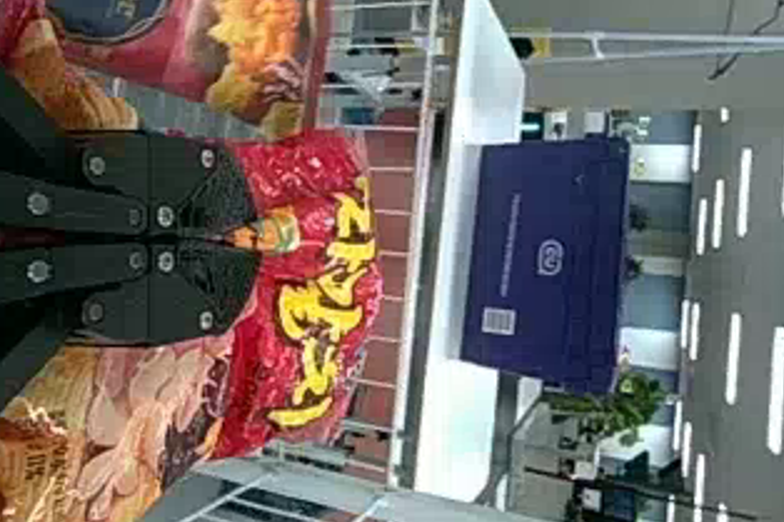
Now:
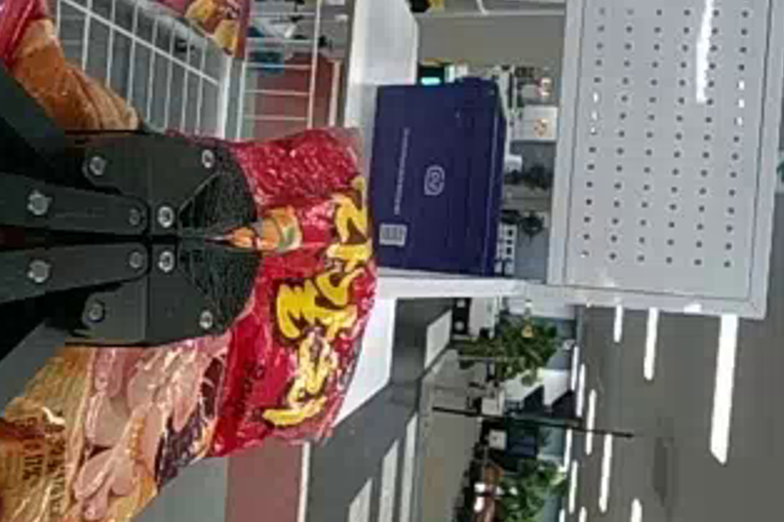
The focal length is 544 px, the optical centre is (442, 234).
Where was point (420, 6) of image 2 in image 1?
[525, 51]
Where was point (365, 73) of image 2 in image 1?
[468, 130]
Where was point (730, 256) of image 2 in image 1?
out of view
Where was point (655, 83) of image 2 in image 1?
out of view
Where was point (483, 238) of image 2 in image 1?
[612, 333]
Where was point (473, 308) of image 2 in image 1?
hidden
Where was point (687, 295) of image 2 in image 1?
out of view
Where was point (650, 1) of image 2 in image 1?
out of view
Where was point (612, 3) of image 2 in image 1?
out of view
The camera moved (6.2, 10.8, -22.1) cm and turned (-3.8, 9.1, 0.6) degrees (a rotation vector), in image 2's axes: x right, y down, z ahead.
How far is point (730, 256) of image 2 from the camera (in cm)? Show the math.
Match in image 1: out of view, so can't triangulate
Depth by eye ≈ 47.9 cm
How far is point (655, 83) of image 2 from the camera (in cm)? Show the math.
Match in image 1: out of view, so can't triangulate
Depth by eye ≈ 49.2 cm
